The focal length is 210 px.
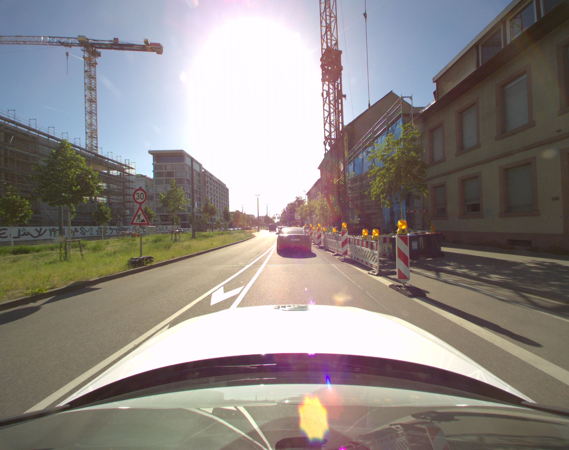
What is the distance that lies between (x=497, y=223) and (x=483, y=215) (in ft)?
2.48

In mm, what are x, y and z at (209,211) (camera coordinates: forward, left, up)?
(29914, 11078, 1671)

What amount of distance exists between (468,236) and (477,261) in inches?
199

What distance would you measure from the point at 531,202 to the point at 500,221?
1.41 m

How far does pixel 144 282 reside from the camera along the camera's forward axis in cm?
590

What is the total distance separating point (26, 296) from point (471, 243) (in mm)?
16737

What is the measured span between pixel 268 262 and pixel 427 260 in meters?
6.40

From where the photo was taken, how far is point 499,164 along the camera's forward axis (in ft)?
32.4

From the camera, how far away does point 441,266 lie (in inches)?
294

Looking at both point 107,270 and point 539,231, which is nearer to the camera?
point 107,270

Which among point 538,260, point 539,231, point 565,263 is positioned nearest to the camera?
point 565,263

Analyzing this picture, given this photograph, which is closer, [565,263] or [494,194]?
[565,263]

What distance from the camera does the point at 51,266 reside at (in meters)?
8.11

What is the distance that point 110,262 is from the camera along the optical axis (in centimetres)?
794

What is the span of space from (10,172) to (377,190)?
56.7 m

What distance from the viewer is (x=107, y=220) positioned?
30306mm

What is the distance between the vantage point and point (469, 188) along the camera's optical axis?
38.3 ft

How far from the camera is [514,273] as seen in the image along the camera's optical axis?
6018 mm

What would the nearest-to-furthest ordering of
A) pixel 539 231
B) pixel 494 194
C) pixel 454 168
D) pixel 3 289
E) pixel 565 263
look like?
pixel 3 289 < pixel 565 263 < pixel 539 231 < pixel 494 194 < pixel 454 168

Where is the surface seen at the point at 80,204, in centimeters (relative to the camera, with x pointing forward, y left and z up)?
(1047, 1024, 92)

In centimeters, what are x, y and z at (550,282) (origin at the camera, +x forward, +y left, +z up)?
(505, -620, -138)

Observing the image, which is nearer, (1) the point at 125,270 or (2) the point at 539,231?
(1) the point at 125,270

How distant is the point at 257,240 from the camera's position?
2299 cm
